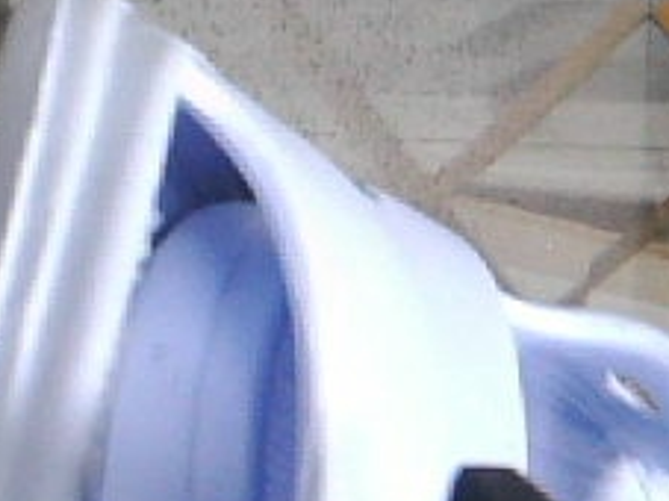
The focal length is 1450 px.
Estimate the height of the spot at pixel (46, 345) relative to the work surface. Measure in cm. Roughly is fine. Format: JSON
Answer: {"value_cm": 5}
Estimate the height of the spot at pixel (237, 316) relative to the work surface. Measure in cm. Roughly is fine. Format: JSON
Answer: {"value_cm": 5}
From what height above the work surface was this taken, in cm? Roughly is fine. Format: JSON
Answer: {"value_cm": 10}
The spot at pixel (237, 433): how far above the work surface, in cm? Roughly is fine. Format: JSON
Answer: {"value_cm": 5}
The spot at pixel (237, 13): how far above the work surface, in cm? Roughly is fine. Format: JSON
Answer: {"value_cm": 0}
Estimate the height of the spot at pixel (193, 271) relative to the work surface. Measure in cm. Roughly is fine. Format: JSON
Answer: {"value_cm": 4}
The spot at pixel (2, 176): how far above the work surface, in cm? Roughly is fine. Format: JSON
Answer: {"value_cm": 5}
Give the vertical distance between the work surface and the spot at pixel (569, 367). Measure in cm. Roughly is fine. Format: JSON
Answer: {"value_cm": 7}
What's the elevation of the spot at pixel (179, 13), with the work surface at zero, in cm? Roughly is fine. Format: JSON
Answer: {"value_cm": 0}
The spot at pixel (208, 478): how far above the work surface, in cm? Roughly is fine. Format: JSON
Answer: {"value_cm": 5}
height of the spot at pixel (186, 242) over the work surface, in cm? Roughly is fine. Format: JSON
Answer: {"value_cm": 4}
